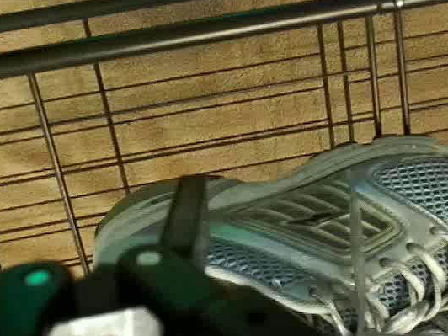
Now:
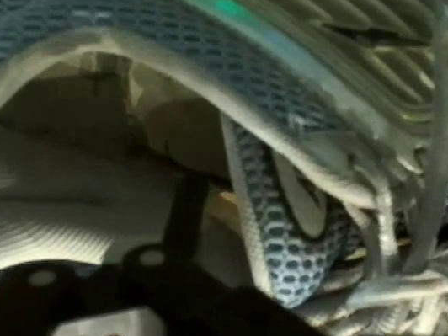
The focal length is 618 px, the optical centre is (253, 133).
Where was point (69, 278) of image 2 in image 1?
on the gripper
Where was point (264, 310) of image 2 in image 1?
on the gripper
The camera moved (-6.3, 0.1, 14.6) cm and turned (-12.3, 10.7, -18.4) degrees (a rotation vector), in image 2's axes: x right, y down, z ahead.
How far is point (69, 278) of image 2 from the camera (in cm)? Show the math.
In image 1: it moves with the camera, so can't triangulate
Depth by eye ≈ 11.0 cm
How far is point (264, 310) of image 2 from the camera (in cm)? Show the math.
In image 1: it moves with the camera, so can't triangulate
Depth by eye ≈ 9.3 cm
